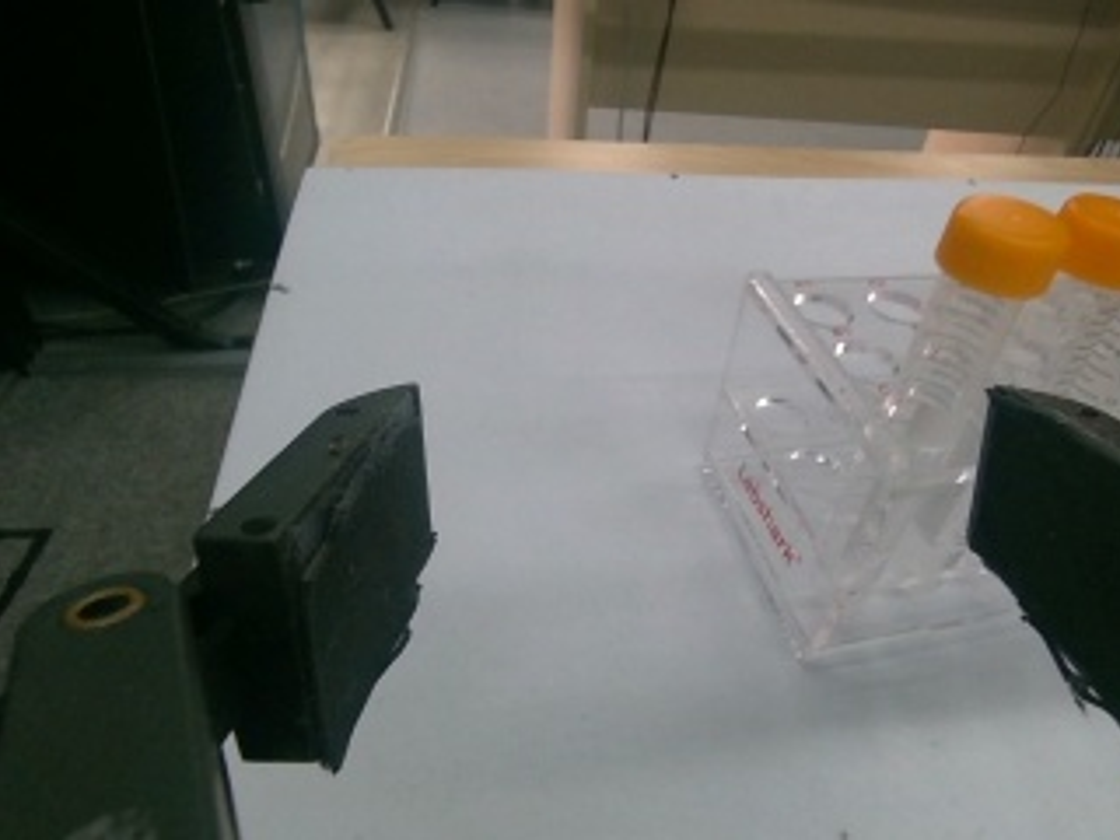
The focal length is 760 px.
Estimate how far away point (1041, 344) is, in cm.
15.7
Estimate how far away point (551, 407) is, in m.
0.27
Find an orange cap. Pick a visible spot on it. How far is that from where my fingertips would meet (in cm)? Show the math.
Where the fingertips would meet: pixel (690, 433), depth ≈ 11.2 cm
Orange cap: pixel (1002, 246), depth ≈ 13.3 cm
Ahead = object depth - fingertip depth = 13.3 - 11.2 = 2.1 cm
Right of the fingertips ≈ 5.7 cm
Down from the fingertips ≈ -3.3 cm
Total distance = √(ahead² + right² + down²) = √(2.1² + 5.7² + (-3.3)²) = 6.9 cm
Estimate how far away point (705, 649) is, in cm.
20.3
